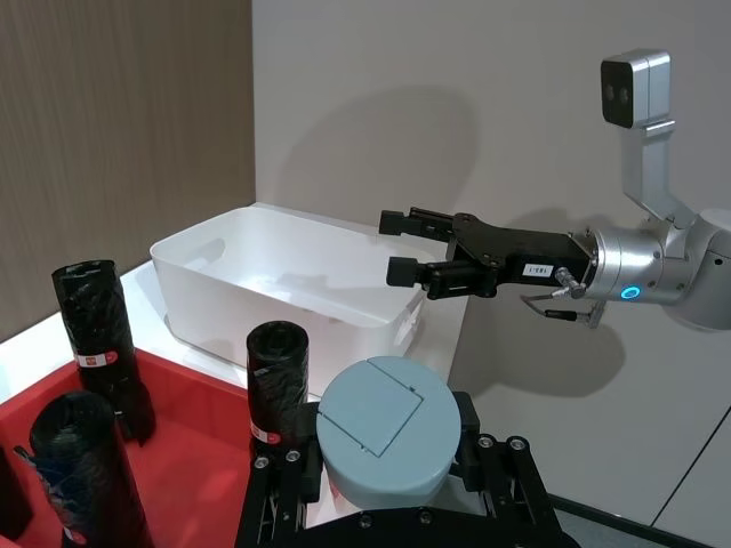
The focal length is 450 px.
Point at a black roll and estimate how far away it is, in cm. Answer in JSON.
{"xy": [89, 293], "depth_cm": 34.3}
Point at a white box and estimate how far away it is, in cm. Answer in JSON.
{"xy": [249, 267], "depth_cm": 66.8}
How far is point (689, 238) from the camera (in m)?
0.319
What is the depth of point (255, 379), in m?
0.287
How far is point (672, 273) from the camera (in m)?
0.319
